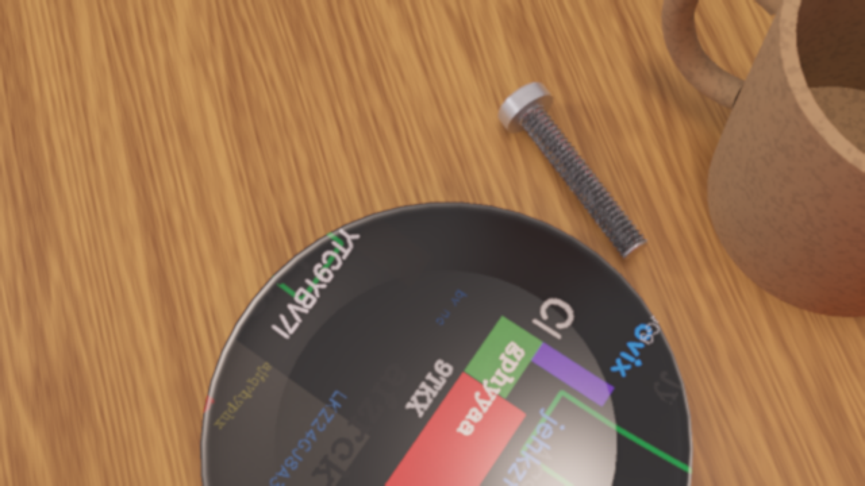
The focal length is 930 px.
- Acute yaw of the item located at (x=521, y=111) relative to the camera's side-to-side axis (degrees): 57°
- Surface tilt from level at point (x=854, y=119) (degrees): 0°
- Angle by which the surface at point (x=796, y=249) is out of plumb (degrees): 1°
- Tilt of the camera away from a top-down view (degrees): 20°
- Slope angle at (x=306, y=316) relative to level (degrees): 20°
